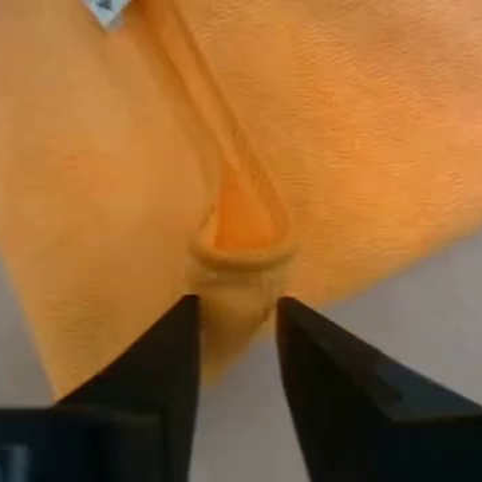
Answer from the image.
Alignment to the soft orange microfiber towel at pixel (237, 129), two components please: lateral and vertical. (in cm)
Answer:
0.0 cm left and 4.0 cm up.
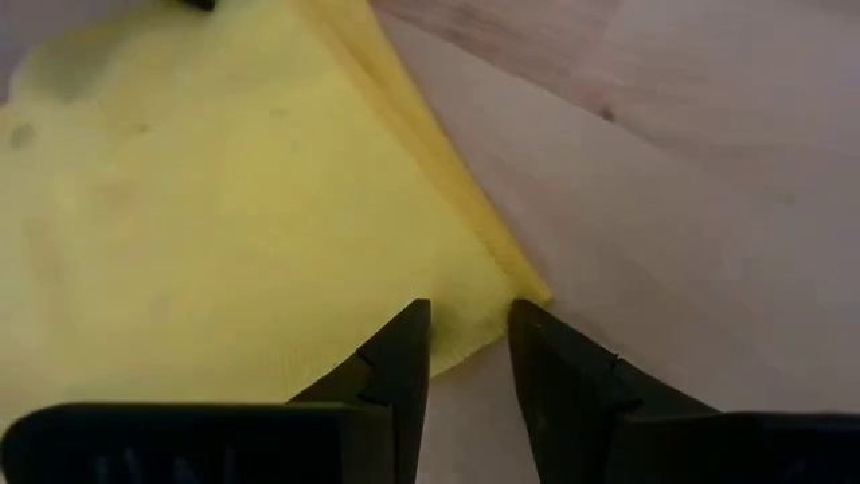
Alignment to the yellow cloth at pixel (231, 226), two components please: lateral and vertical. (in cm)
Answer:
7.7 cm left and 1.3 cm up.
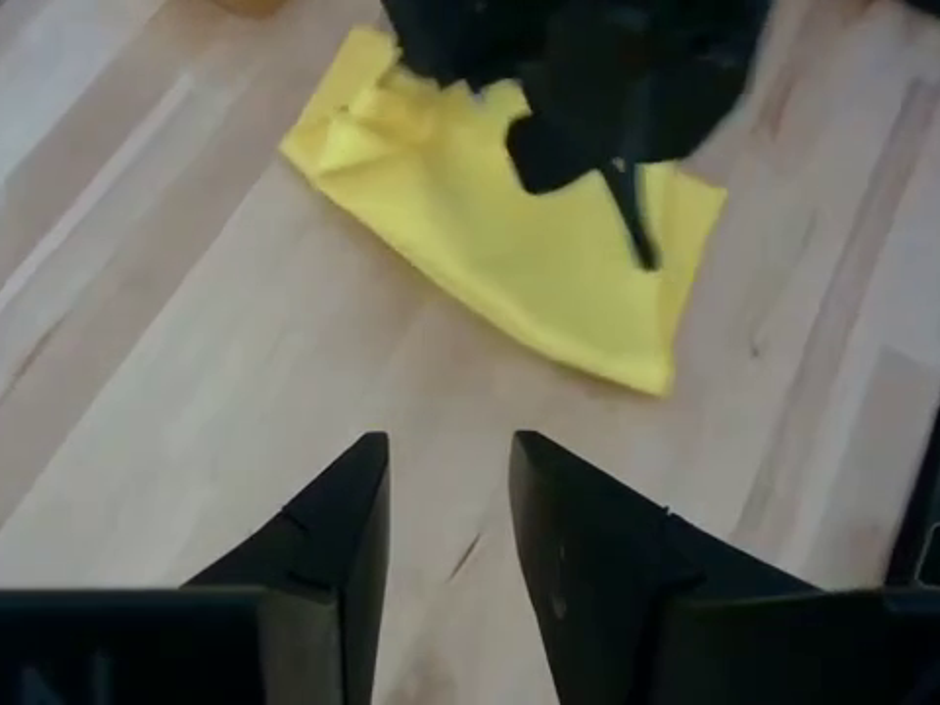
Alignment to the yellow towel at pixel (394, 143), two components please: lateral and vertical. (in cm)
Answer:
0.5 cm left and 4.6 cm up.
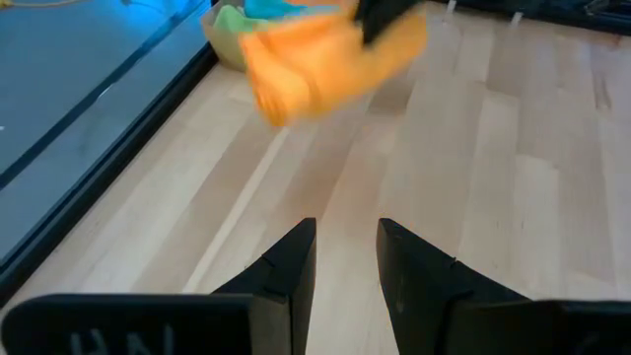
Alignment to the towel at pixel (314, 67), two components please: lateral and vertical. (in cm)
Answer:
1.4 cm left and 5.4 cm up.
